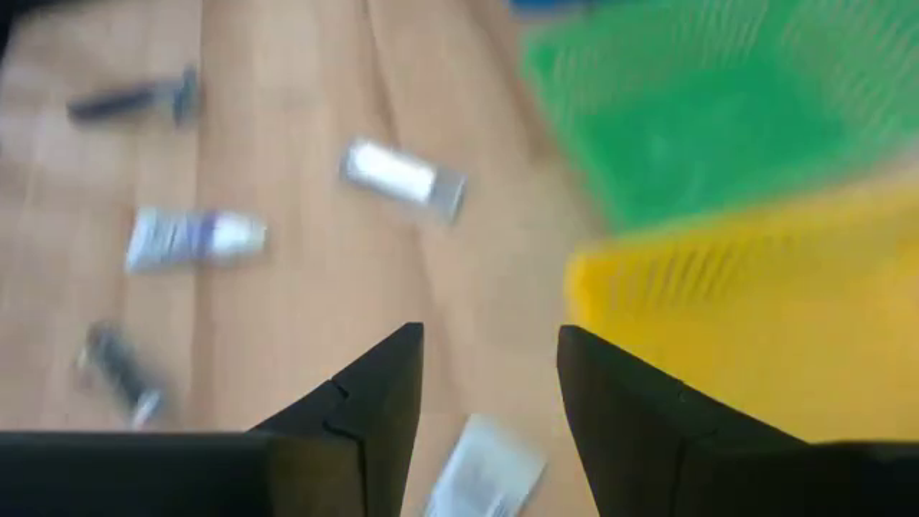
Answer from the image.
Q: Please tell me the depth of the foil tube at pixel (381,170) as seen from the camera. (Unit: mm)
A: About 271 mm
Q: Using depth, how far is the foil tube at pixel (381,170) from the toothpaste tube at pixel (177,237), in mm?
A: About 131 mm
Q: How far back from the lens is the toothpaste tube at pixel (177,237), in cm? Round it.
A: About 28 cm
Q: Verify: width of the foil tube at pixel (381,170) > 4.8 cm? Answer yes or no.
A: No
